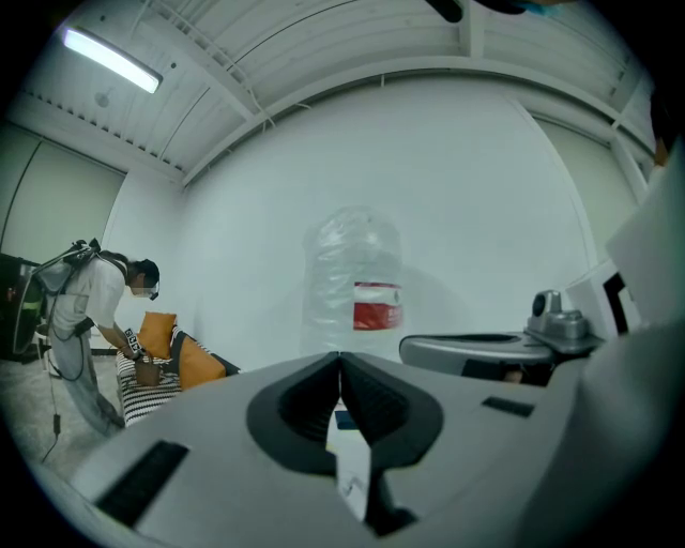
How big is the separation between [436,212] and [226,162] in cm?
223.8

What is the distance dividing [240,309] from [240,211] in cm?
72.2

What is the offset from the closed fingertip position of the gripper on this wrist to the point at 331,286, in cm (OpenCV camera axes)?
(-3.4, -2.9, 22.9)

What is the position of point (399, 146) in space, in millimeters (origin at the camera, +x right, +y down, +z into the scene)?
(288, -662, 678)

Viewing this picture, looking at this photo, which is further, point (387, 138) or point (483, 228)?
point (387, 138)

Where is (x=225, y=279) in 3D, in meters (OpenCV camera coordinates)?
(-0.801, 0.035, 0.957)

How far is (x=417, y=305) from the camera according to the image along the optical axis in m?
0.54

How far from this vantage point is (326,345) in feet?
1.07

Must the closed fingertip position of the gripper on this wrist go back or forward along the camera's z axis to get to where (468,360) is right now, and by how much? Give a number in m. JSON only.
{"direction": "back", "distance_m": 0.039}

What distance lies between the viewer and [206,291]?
104.3 centimetres

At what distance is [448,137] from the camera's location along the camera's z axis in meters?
0.59

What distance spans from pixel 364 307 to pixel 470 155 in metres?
0.87

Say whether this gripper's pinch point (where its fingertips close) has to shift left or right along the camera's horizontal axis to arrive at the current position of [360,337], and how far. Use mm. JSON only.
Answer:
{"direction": "right", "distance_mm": 26}

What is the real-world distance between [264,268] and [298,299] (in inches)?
11.38

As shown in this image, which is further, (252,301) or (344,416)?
(252,301)

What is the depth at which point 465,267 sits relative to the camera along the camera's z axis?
19.67 inches

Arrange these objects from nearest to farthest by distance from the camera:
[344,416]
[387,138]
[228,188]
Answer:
[344,416]
[387,138]
[228,188]

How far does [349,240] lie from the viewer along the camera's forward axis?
0.35m

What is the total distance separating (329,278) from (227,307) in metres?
0.93

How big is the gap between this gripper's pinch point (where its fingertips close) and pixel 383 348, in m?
0.25

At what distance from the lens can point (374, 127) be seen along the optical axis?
758mm

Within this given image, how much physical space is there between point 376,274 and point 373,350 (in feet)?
0.53

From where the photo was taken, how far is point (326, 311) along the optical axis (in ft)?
1.10

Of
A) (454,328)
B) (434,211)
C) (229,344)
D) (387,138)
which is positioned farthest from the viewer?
(229,344)

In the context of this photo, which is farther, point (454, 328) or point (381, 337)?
point (454, 328)

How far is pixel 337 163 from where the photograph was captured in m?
0.79

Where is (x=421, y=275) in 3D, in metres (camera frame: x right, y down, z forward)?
(0.280, 0.003, 0.551)
